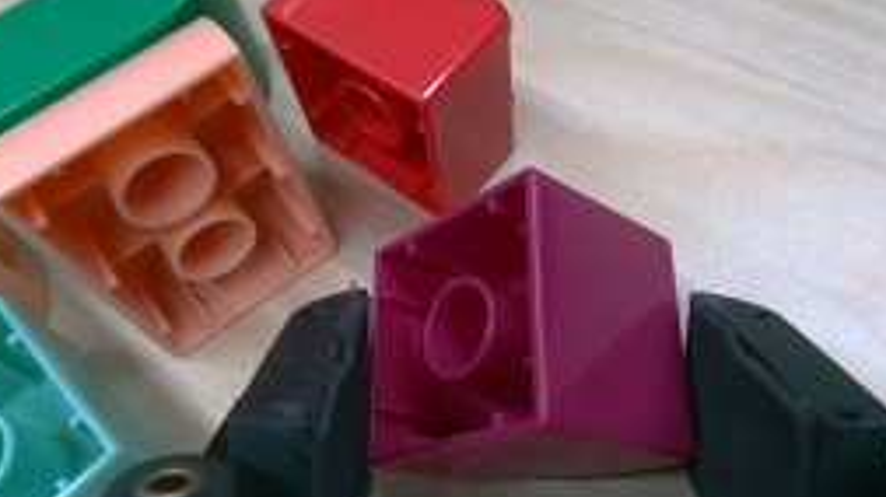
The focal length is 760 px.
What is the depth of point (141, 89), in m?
0.085
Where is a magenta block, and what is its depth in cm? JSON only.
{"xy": [555, 351], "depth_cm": 7.5}
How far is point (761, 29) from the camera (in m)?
0.141
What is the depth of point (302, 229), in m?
0.120
